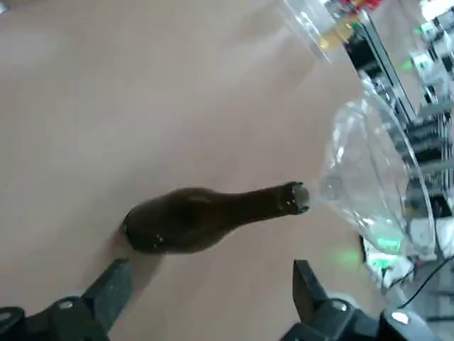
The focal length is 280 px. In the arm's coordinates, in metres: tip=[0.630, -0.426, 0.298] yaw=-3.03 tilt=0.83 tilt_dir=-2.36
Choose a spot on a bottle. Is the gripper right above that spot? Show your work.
Bottle: pixel (192, 219)
Spot straight below the gripper: (83, 268)
Offset right in the image: about 0.072 m
Offset up in the image: about 0.054 m
Image right, in the arm's axes = (cos(yaw), sin(yaw)) = (cos(-3.03), sin(-3.03)) = (-0.994, -0.111)
Image up, in the arm's axes = (-sin(yaw), cos(yaw)) = (0.111, -0.994)
Move = offset right * image right + offset up * image up = 0.072 * (-0.994, -0.111) + 0.054 * (0.111, -0.994) = (-0.066, -0.062) m
New position = tip + move = (0.630, -0.426) + (-0.066, -0.062) = (0.564, -0.488) m
Distance to move = sqrt((-0.066)^2 + (-0.062)^2) = 0.091 m
Lined up (within 0.02 m)? 0.091 >= 0.02, so no
